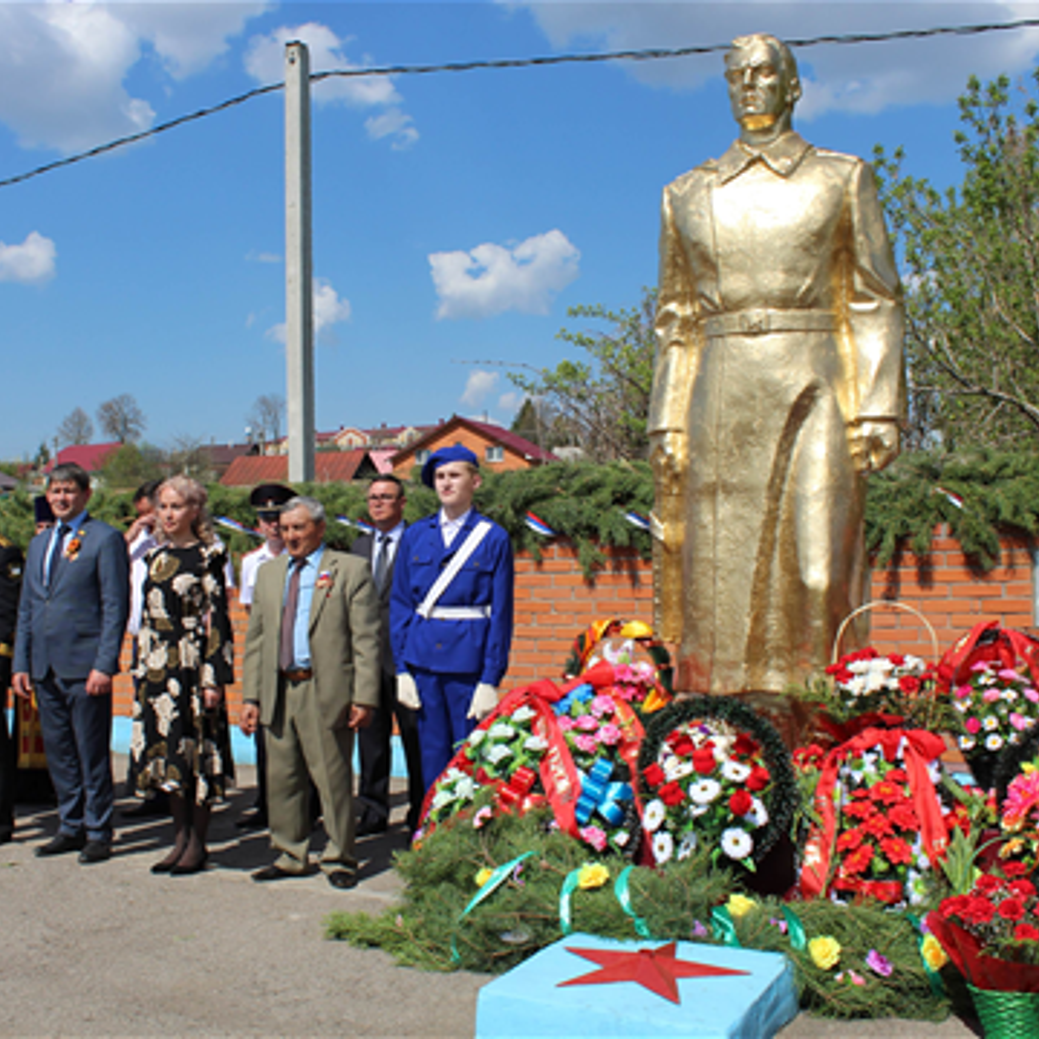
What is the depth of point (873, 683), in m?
4.00
